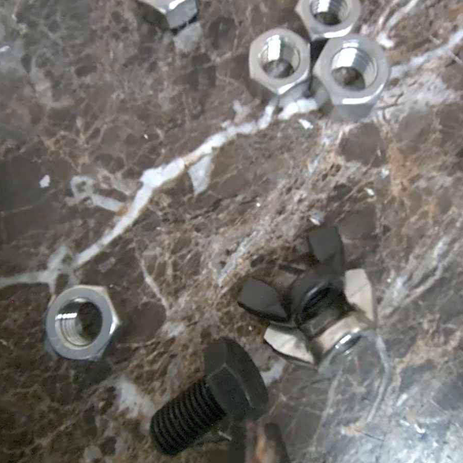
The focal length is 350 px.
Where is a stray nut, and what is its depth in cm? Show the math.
Pixel: (278, 49)
Edges: (248, 67), (309, 65)
Apparent size = √((309 - 248)² + (67 - 65)²) = 61 px
Real size ≈ 2.1 cm
Depth = focal length · real size / apparent size = 350 · 2.1 / 61 = 12.0 cm
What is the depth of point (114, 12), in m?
0.131
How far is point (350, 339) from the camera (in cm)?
10.2
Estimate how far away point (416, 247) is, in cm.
12.0
